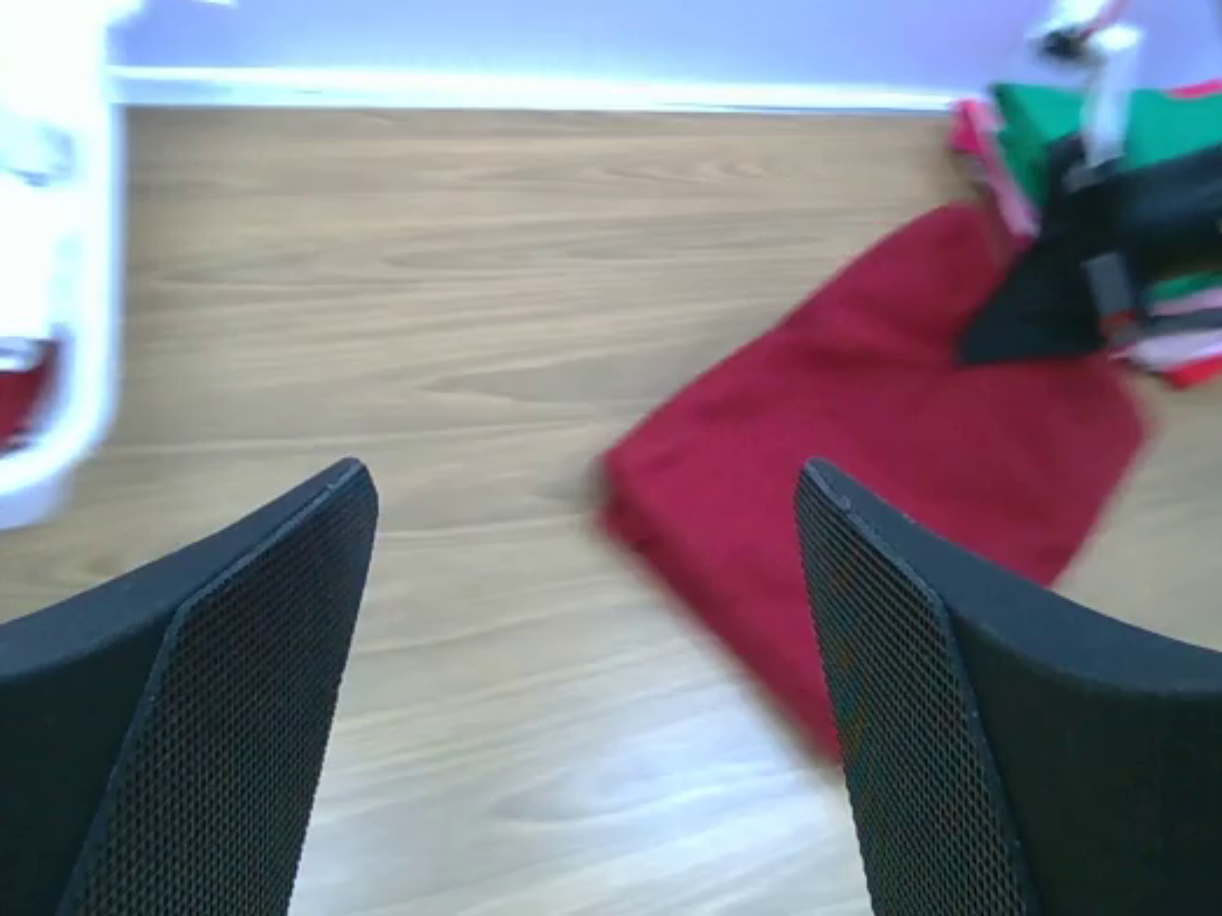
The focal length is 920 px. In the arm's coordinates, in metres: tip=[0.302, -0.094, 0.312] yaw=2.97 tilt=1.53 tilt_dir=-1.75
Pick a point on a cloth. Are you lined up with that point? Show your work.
Cloth: pixel (1010, 454)
Where the gripper would land, going straight down: (448, 838)
Error right in the picture: about 0.279 m
Error up in the picture: about 0.187 m
Picture right, in the arm's axes = (cos(yaw), sin(yaw)) = (cos(2.97), sin(2.97)) = (-0.985, 0.171)
Picture up, in the arm's axes = (-sin(yaw), cos(yaw)) = (-0.171, -0.985)
Move = error right * picture right + error up * picture up = 0.279 * (-0.985, 0.171) + 0.187 * (-0.171, -0.985) = (-0.307, -0.136) m
New position = tip + move = (0.302, -0.094) + (-0.307, -0.136) = (-0.005, -0.230) m
Distance to move = sqrt((-0.307)^2 + (-0.136)^2) = 0.336 m
Lined up (within 0.02 m)? 0.336 >= 0.02, so no
